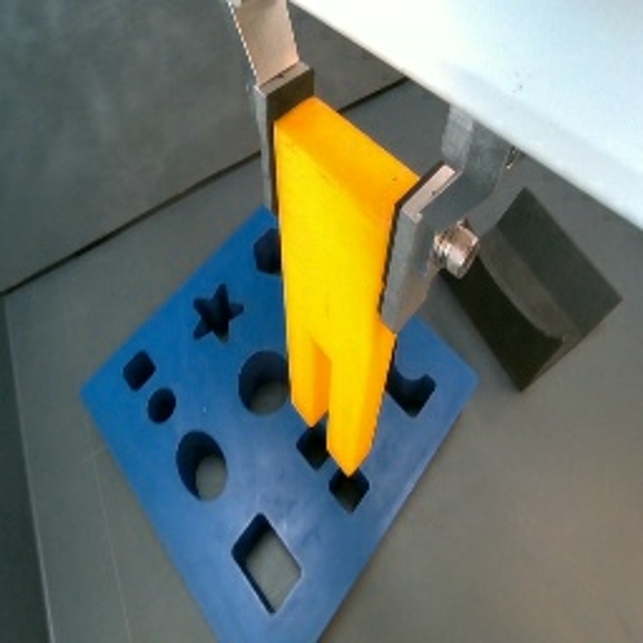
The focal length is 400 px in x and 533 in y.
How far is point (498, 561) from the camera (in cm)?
30.3
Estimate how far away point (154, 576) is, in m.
0.307
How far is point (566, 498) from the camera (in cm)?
31.9
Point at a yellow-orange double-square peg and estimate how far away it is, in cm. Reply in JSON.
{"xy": [337, 192], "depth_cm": 12.5}
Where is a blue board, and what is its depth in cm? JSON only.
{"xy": [189, 390], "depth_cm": 31.2}
